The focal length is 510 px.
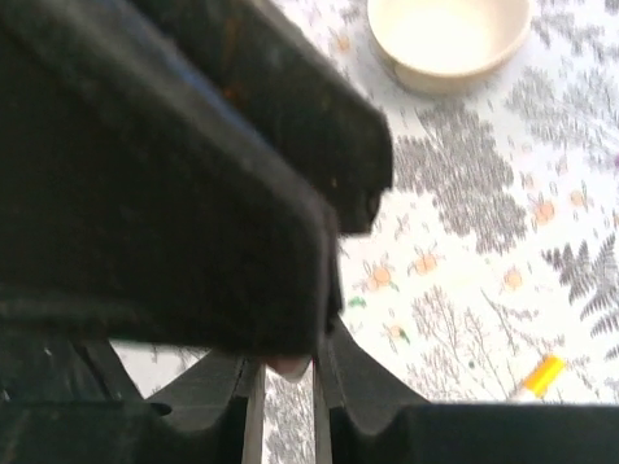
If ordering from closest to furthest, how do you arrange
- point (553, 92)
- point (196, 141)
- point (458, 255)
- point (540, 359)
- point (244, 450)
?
point (196, 141) < point (244, 450) < point (540, 359) < point (458, 255) < point (553, 92)

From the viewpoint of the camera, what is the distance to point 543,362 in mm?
347

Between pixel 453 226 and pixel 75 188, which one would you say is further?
pixel 453 226

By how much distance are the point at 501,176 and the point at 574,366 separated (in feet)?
0.479

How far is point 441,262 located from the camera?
0.379m

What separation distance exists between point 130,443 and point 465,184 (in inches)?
15.27

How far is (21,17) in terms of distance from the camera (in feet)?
0.111

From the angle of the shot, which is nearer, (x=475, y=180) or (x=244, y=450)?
(x=244, y=450)

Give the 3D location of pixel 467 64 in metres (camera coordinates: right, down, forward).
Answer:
(0.127, -0.134, 0.415)

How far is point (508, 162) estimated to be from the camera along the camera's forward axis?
39.8cm

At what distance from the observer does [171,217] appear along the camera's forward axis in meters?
0.036

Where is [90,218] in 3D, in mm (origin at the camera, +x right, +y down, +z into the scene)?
(-16, -1, 37)

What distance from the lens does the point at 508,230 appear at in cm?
38.1

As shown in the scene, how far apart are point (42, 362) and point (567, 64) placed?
48.4 centimetres

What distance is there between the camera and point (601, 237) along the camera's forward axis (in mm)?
372

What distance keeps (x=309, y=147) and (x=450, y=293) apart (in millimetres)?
339

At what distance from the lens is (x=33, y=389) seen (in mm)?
383
